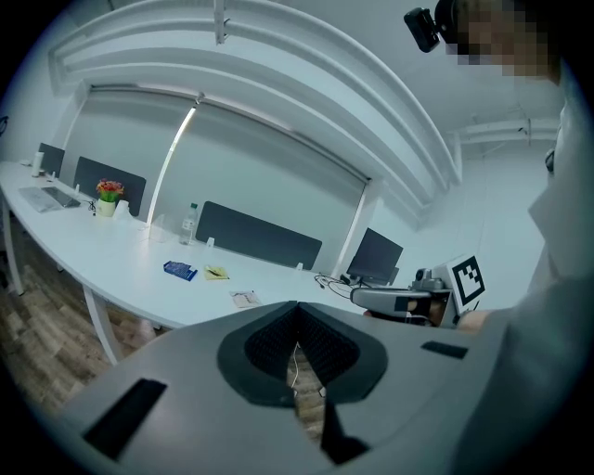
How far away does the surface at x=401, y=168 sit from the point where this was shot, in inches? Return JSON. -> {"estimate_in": 45.5}
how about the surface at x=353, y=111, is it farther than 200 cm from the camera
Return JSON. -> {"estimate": false}
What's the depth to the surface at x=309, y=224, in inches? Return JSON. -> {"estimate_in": 49.1}
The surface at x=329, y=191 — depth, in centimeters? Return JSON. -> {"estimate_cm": 125.4}
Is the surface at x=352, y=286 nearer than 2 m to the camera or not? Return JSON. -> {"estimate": true}
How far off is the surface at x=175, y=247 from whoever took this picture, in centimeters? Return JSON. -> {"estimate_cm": 55.2}
